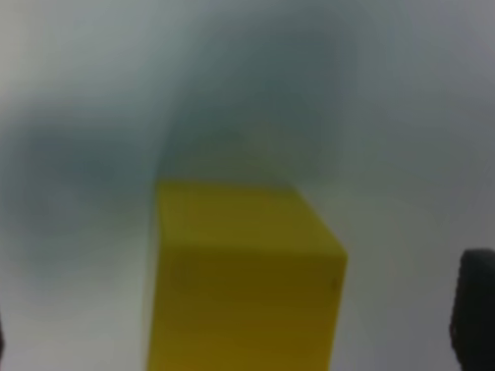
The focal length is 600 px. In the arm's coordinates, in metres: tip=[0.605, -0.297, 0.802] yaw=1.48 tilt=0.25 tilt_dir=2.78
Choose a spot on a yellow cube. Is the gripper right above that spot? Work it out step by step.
Yellow cube: pixel (244, 278)
Spot straight below the gripper: (212, 285)
Offset right in the picture ≈ 0.005 m
Offset up in the picture ≈ 0.002 m
Picture right, in the arm's axes = (cos(yaw), sin(yaw)) = (cos(1.48), sin(1.48)) = (0.091, 0.996)
Picture up, in the arm's axes = (-sin(yaw), cos(yaw)) = (-0.996, 0.091)
Move = offset right · picture right + offset up · picture up = 0.005 · (0.091, 0.996) + 0.002 · (-0.996, 0.091) = (-0.002, 0.005) m
Target = tip + move = (0.605, -0.297) + (-0.002, 0.005) = (0.603, -0.292) m
Length of the move = √((-0.002)² + 0.005²) = 0.005 m
Lined up (within 0.02 m)? 0.005 < 0.02, so yes
